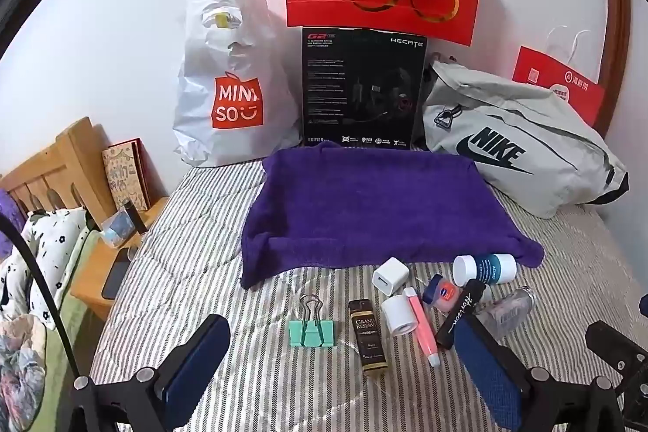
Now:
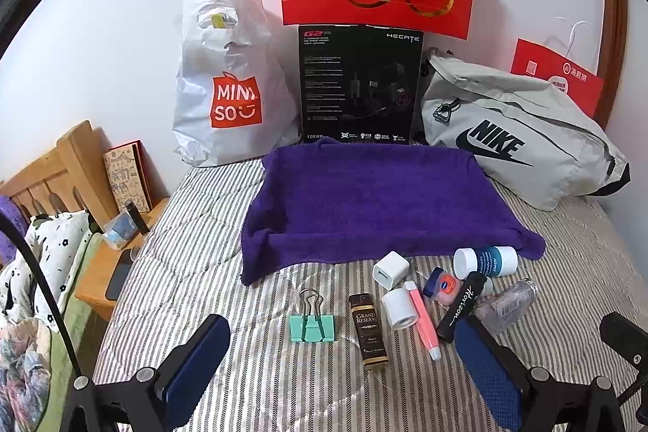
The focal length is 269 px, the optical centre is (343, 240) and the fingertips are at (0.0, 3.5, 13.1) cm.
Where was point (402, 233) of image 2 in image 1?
[402, 239]
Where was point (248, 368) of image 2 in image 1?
[247, 372]
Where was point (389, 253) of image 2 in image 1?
[389, 259]
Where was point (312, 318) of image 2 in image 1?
[312, 323]
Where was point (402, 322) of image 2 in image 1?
[402, 328]
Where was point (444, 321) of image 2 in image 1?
[443, 328]
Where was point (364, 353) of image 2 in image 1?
[363, 359]
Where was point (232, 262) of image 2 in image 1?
[231, 265]
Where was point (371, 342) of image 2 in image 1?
[370, 348]
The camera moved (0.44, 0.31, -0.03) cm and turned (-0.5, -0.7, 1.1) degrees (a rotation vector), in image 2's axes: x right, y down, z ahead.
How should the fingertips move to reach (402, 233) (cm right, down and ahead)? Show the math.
Match in image 1: (402, 239)
Lens distortion: small
Corrected for the turn = (402, 239) rotated by (0.5, 0.7, -1.1) degrees = (405, 235)
Disparity in x = 405 - 402 = 3 px, too small to triangulate
Depth by eye ≈ 28.2 cm
Right of the camera = (x - centre x) * depth / focal length = (402 - 343) * 28.2 / 269 = 6.2 cm
Down from the camera = (y - centre y) * depth / focal length = (233 - 240) * 28.2 / 269 = -0.7 cm
From the fingertips = (right, down, depth) - fingertips = (6.2, -0.7, 28.2) - (0.0, 3.5, 13.1) = (6.2, -4.2, 15.1) cm
Between the fingers? no
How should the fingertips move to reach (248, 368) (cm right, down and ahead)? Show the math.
Match in image 1: (247, 372)
Lens distortion: too large to triangulate
Depth by eye ≈ 21.6 cm
Right of the camera ≈ -8.7 cm
Down from the camera ≈ 11.9 cm
From the fingertips = (right, down, depth) - fingertips = (-8.7, 11.9, 21.6) - (0.0, 3.5, 13.1) = (-8.7, 8.4, 8.5) cm
Between the fingers? no
